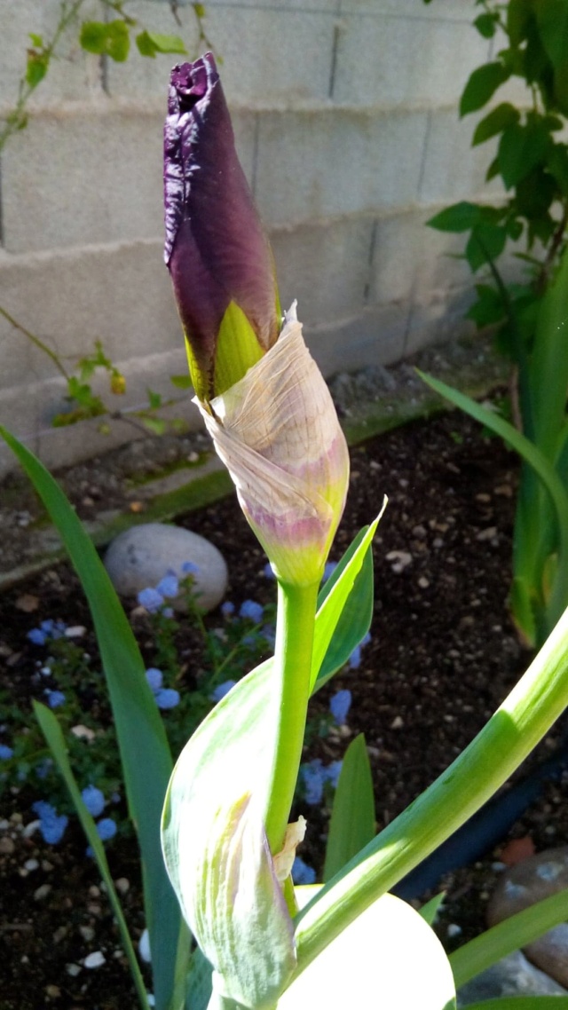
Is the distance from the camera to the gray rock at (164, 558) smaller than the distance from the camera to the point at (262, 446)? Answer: Nope
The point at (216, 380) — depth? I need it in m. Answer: About 0.509 meters
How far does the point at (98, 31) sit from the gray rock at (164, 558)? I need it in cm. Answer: About 56.7 centimeters
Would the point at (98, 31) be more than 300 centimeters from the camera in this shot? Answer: Nope
